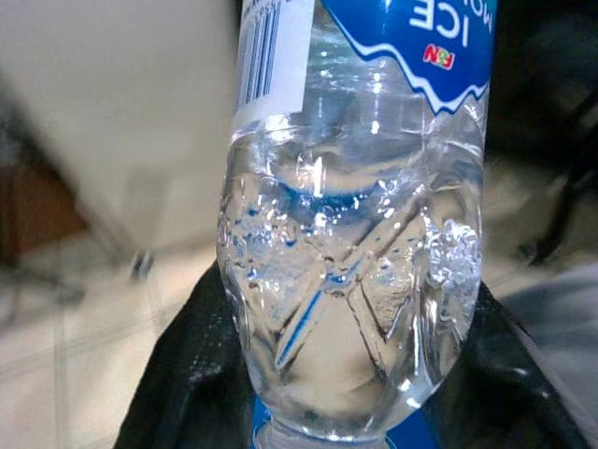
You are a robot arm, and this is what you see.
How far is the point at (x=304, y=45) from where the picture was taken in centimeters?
6.3

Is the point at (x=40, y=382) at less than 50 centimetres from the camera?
no

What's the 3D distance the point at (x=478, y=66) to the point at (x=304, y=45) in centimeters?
2.9

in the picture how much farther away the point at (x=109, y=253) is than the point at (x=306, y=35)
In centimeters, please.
80.8

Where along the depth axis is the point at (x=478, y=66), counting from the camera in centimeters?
6.3

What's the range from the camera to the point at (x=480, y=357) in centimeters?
6.0

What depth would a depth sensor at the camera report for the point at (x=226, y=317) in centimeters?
6.5

